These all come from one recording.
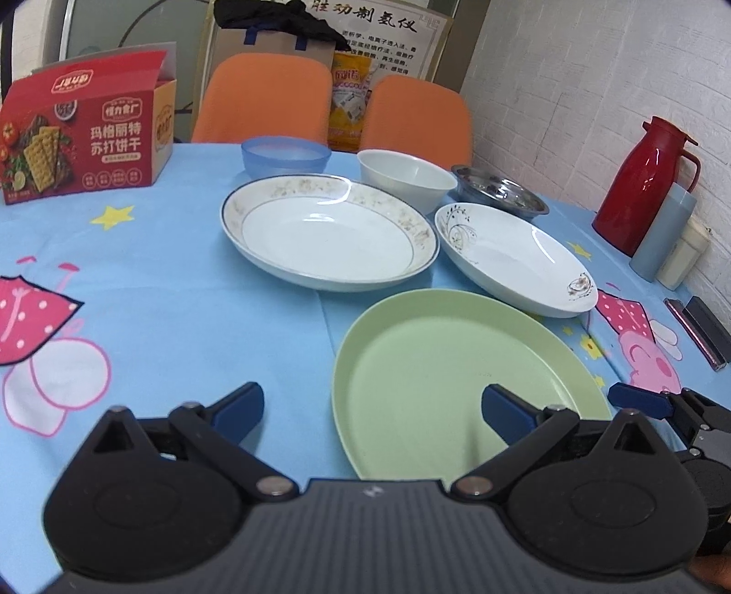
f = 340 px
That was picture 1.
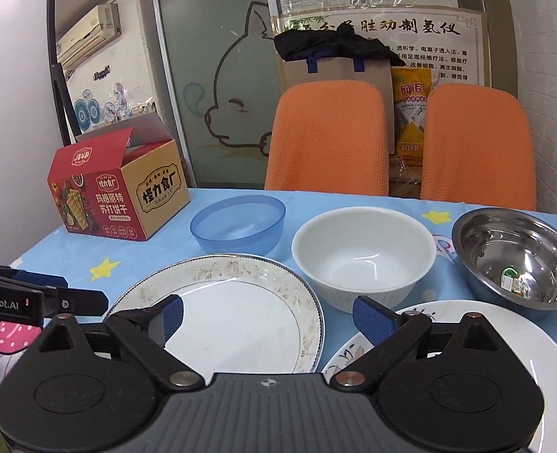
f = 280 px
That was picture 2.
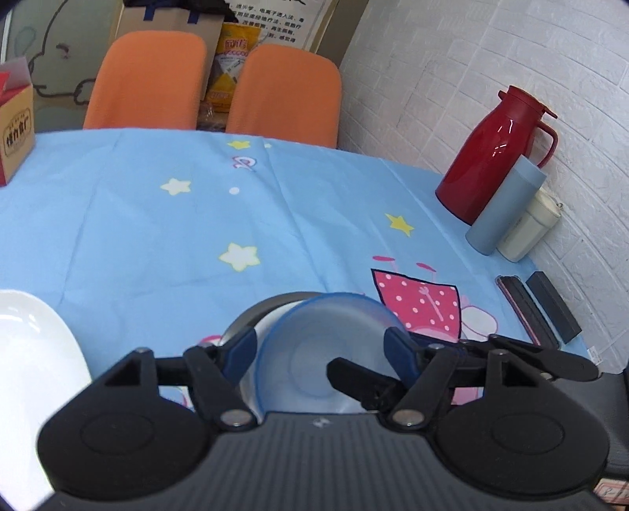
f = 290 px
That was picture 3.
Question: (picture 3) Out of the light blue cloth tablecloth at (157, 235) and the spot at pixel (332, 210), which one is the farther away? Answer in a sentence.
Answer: Between the light blue cloth tablecloth at (157, 235) and the spot at pixel (332, 210), the one lying at greater depth is the spot at pixel (332, 210).

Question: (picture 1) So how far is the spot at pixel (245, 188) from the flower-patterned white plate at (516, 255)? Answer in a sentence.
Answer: A straight line from the spot at pixel (245, 188) to the flower-patterned white plate at (516, 255) would be 28.6 centimetres long.

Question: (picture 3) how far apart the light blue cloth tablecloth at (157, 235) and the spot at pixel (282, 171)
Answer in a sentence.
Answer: The light blue cloth tablecloth at (157, 235) and the spot at pixel (282, 171) are 21.8 centimetres apart.

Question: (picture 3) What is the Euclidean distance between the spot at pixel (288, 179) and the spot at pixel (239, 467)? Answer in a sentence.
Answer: The segment joining the spot at pixel (288, 179) and the spot at pixel (239, 467) has a length of 39.2 centimetres.

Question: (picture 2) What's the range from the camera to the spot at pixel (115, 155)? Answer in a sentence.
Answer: The distance from the camera to the spot at pixel (115, 155) is 31.1 centimetres.

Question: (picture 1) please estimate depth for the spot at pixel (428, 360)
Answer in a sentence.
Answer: The distance between the lens and the spot at pixel (428, 360) is 20.3 centimetres.

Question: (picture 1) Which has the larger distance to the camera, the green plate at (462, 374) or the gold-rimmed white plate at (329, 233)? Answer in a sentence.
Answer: As for the green plate at (462, 374) and the gold-rimmed white plate at (329, 233), the farther away is the gold-rimmed white plate.

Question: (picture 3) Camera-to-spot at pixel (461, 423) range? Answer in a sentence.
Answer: Along the camera's viewing axis, the spot at pixel (461, 423) is 5.4 centimetres out.

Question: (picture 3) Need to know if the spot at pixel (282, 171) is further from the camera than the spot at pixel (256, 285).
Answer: yes

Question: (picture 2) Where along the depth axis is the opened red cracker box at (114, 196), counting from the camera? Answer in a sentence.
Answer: The opened red cracker box at (114, 196) appears at a camera distance of 33.0 centimetres.

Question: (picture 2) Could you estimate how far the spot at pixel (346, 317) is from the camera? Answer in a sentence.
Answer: Measured from the camera, the spot at pixel (346, 317) is 21.0 centimetres away.

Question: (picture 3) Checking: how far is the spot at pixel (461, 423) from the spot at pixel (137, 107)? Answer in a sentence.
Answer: The spot at pixel (137, 107) lies at a distance from the spot at pixel (461, 423) of about 94.7 centimetres.

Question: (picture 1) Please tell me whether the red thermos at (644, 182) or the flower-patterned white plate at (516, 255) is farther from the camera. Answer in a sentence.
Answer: Between the red thermos at (644, 182) and the flower-patterned white plate at (516, 255), the one lying at greater depth is the red thermos.

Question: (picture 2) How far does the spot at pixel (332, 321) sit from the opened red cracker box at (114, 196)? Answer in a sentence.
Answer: A string stretched from the opened red cracker box at (114, 196) to the spot at pixel (332, 321) would measure 30.8 centimetres.

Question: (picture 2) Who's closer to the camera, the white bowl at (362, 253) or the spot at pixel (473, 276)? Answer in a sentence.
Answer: Looking at the white bowl at (362, 253) and the spot at pixel (473, 276), the camera sits closer to the spot at pixel (473, 276).

